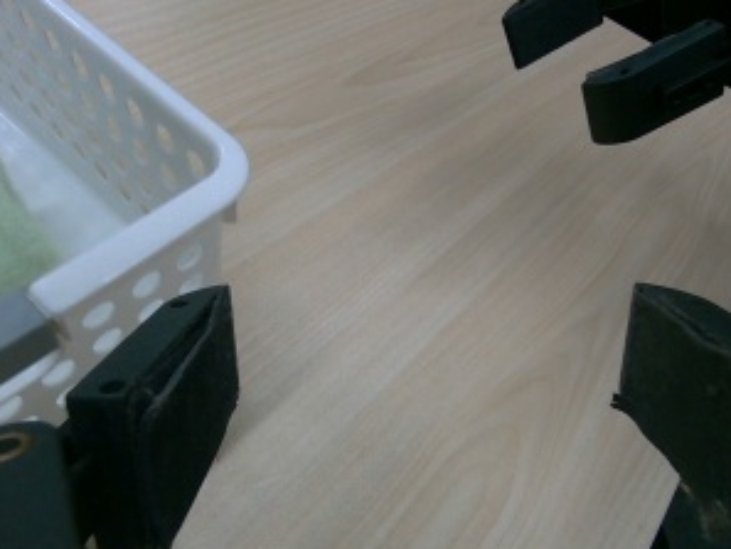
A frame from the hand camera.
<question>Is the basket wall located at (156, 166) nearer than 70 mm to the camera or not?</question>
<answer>no</answer>
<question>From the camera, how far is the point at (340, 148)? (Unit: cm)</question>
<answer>about 28.6 cm</answer>
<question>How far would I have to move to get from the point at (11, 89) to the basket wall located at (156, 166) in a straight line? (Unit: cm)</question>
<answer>about 10.8 cm</answer>
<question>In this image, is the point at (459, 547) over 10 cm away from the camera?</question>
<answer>yes</answer>
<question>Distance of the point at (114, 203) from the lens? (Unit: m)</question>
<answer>about 0.224 m</answer>
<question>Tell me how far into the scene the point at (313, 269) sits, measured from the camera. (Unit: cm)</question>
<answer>about 23.5 cm</answer>
